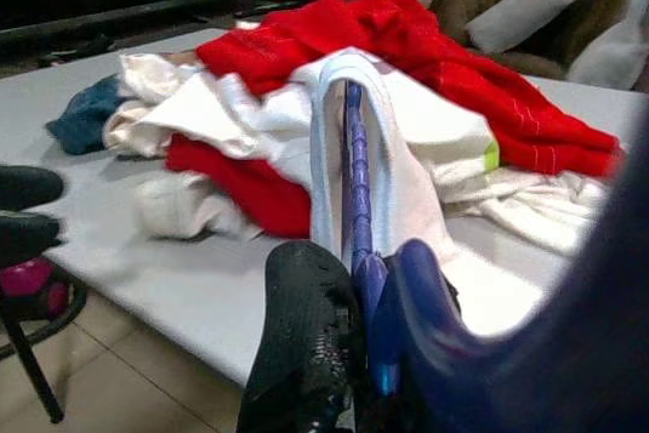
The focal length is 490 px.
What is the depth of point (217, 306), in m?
0.324
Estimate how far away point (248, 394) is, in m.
0.069
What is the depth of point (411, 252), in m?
0.079
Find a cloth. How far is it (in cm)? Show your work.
Position in the image: (78, 130)
Edge pixels: (61, 149), (117, 93)
Span in the image = sqrt((117 - 61)^2 + (149 - 93)^2) = 79 px
True span: about 9.1 cm
Depth = focal length * true span / span in the image = 490 * 9.1 / 79 = 56.4 cm
